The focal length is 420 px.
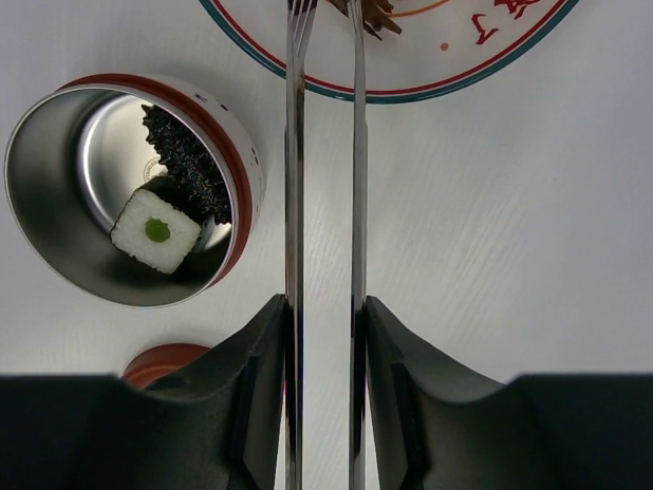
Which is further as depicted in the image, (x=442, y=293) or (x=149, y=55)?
(x=442, y=293)

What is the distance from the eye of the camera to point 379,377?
0.330 feet

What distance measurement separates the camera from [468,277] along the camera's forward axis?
0.841 feet

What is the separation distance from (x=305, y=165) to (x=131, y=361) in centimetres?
19.7

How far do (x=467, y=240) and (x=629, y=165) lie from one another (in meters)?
0.094

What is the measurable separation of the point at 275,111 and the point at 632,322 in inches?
10.22

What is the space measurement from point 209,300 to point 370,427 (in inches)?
6.06

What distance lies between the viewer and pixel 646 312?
0.259 m

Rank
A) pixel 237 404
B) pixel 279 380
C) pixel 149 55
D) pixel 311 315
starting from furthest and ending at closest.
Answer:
pixel 311 315
pixel 149 55
pixel 279 380
pixel 237 404

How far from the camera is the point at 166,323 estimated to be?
11.27 inches

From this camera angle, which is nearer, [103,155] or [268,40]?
[268,40]

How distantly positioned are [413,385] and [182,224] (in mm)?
184

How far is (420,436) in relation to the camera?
58 millimetres

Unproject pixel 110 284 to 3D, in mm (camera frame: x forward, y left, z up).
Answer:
(223, 117, -22)

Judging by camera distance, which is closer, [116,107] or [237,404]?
[237,404]

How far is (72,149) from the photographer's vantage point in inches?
8.73

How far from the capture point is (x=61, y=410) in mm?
33

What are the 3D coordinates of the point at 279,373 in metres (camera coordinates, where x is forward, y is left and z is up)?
(0.116, 0.013, -0.036)

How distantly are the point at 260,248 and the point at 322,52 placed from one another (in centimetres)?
11.8

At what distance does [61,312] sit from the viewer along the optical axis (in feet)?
0.945

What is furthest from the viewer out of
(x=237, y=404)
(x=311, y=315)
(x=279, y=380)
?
(x=311, y=315)

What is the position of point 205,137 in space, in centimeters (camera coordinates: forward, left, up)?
(17.8, 5.2, 4.6)

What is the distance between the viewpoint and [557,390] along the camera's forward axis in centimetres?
3.4
